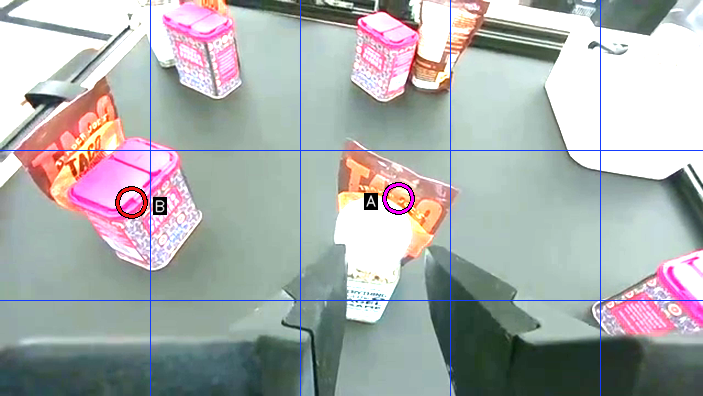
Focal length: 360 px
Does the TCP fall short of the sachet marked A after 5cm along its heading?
Yes.
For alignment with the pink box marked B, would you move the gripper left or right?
Left, as far as I can tell.
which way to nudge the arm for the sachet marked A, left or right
Pretty sure it's right.
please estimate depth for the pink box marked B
23.5cm, roughly.
